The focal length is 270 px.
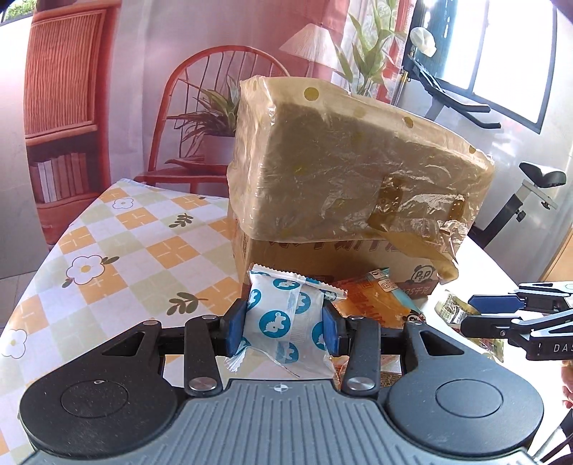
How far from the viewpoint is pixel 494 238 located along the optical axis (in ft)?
3.12

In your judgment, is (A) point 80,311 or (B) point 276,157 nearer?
(B) point 276,157

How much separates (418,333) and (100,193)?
680mm

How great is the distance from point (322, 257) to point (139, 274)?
8.66 inches

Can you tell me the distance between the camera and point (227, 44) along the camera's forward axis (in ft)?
1.68

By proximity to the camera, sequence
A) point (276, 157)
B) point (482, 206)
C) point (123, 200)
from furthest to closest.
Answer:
1. point (482, 206)
2. point (123, 200)
3. point (276, 157)

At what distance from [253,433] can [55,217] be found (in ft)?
2.30

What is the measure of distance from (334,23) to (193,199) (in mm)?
698

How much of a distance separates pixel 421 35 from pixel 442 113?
55.5cm

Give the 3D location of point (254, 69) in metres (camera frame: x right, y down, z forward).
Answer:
(-0.071, -0.454, 0.597)

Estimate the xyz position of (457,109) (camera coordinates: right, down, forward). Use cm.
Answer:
(72.1, -54.0, 82.3)

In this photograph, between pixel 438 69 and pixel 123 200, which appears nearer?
pixel 123 200

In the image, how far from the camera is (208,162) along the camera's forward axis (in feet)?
2.28

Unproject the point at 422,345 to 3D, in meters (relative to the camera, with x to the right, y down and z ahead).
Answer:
(0.045, 0.033, 0.073)

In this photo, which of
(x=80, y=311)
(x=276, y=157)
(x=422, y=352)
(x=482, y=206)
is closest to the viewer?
(x=422, y=352)

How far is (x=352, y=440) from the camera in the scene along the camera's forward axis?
4.1cm

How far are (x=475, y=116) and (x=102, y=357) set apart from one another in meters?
1.64

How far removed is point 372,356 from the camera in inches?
2.81

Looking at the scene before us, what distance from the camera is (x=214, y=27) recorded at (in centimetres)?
46.6

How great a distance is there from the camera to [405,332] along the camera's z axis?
0.09m

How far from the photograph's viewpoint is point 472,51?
1.01m

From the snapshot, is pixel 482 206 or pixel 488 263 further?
pixel 482 206

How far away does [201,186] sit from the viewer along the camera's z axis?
0.72 meters
